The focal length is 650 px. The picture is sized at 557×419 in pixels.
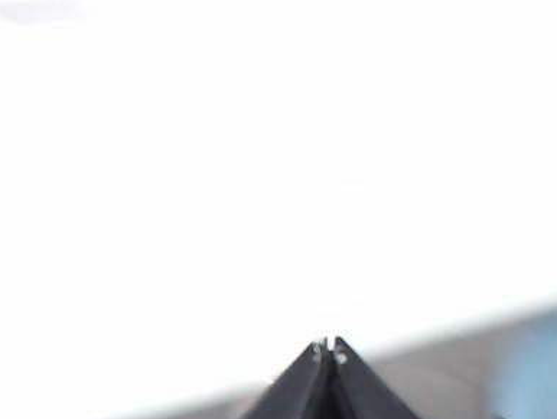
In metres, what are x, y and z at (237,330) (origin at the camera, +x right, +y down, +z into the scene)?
(-0.053, 0.156, 0.848)

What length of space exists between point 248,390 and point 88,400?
198mm

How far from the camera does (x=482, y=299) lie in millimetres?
972

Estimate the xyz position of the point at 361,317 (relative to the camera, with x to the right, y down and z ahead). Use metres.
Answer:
(0.116, 0.151, 0.908)

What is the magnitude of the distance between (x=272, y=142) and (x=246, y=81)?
7.8 centimetres

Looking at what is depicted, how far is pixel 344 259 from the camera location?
86.9 cm

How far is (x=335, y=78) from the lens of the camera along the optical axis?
79.3 centimetres

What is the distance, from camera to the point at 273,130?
78.8 cm

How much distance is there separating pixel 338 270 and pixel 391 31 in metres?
0.315

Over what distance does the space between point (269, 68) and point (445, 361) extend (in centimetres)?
45.1

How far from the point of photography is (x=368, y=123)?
2.694ft

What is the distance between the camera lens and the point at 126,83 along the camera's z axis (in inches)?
28.64

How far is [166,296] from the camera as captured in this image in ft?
2.641

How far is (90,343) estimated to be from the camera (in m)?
0.790

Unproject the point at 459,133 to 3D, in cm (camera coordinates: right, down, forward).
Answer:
(24.2, -10.1, 86.2)

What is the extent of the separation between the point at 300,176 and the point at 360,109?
112mm

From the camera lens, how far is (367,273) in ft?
2.916

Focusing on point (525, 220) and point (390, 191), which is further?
point (525, 220)

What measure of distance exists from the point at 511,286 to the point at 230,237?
0.457 meters

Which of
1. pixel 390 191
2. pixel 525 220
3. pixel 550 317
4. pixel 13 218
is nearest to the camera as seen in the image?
pixel 550 317

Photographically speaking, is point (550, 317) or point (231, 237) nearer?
point (550, 317)

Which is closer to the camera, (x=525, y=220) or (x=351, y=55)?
(x=351, y=55)

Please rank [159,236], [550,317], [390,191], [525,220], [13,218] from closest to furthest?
[550,317]
[13,218]
[159,236]
[390,191]
[525,220]
